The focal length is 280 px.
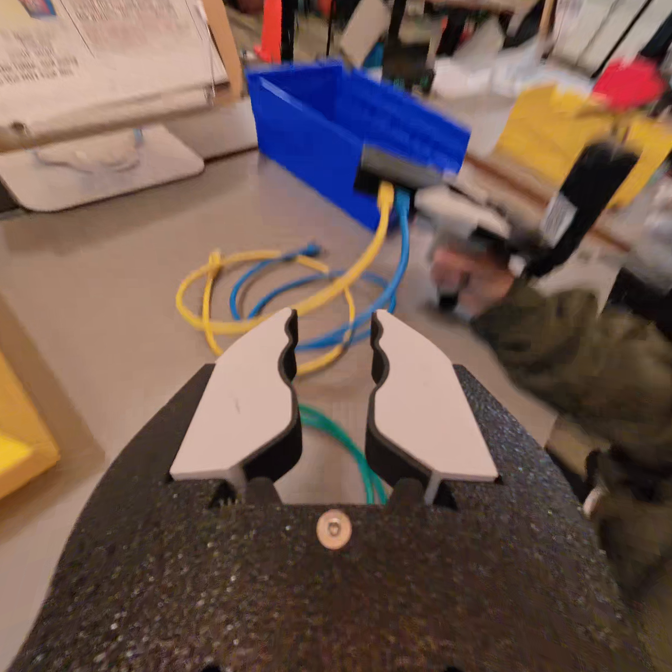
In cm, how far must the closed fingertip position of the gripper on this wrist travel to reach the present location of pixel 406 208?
14.2

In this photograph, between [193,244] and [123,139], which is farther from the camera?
[123,139]

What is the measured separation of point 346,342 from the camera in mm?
303

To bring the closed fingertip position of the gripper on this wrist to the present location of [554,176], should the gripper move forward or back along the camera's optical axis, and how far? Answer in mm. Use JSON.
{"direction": "forward", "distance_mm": 450}

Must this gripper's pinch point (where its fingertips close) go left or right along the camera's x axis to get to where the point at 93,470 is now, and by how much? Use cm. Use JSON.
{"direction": "left", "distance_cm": 17.9}

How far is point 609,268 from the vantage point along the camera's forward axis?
1.576ft

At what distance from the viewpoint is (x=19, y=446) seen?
0.163 meters

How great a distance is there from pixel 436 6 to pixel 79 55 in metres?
3.514

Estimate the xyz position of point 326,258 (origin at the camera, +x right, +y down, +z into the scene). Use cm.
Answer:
(-1.3, -10.4, 37.5)

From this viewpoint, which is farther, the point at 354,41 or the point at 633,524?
the point at 354,41

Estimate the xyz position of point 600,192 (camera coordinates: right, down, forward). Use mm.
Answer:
(224, -121, 239)

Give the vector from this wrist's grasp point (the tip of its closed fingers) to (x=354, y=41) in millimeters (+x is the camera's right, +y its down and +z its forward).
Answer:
(174, -2724, 2477)

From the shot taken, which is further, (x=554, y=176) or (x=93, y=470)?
(x=554, y=176)

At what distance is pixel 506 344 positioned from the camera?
1.023ft

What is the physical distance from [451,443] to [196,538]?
0.184 feet

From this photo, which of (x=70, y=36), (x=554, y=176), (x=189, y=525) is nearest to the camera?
(x=189, y=525)

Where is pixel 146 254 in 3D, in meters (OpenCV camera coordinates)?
(-0.218, -0.094, 0.326)

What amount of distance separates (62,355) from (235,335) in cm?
14.5

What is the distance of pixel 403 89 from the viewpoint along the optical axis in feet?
2.254

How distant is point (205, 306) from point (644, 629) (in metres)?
0.405

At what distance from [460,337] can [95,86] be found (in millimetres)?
458

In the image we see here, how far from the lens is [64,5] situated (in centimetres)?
24.7

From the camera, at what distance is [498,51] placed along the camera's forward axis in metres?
2.890

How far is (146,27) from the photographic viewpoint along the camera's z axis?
0.289 metres

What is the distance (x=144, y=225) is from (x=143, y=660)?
1.369 feet

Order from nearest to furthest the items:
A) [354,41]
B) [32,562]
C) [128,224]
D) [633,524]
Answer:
[32,562], [633,524], [128,224], [354,41]

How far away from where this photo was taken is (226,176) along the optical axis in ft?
1.422
